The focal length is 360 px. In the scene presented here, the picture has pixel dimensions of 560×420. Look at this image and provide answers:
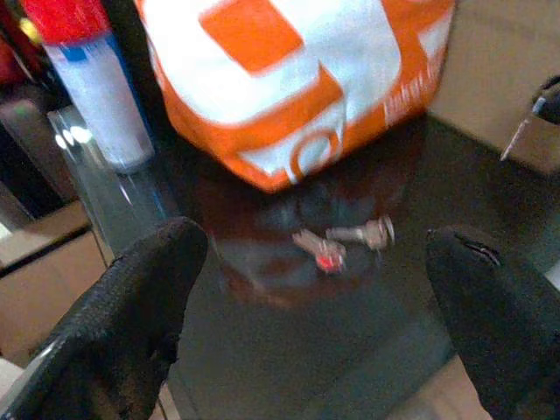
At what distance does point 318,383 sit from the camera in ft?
0.744

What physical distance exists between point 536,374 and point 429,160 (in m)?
0.313

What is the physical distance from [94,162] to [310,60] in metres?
0.269

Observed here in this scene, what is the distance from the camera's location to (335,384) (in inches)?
8.89

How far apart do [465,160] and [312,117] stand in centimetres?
15.9

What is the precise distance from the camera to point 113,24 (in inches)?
13.14

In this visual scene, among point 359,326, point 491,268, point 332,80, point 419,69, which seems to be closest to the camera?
point 491,268

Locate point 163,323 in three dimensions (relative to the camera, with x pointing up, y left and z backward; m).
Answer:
(-0.024, 0.025, -0.075)

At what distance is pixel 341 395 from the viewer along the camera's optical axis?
0.221 metres

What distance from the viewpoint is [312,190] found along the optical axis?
33.3cm

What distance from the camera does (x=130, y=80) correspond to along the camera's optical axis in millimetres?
343

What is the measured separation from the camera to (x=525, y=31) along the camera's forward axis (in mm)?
309

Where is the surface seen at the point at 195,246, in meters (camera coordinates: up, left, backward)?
(-0.009, 0.023, -0.094)

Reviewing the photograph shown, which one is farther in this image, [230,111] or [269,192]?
[269,192]

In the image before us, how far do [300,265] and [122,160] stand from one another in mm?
231

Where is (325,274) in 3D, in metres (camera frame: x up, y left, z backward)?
(-0.049, -0.033, -0.276)

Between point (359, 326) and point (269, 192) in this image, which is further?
point (269, 192)

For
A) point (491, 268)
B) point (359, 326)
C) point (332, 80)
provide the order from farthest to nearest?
point (332, 80)
point (359, 326)
point (491, 268)

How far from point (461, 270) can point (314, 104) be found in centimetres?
24.5

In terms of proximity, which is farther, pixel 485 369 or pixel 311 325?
pixel 311 325

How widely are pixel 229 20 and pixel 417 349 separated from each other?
0.849 ft

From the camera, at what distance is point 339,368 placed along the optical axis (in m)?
0.231

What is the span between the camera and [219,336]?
0.828ft
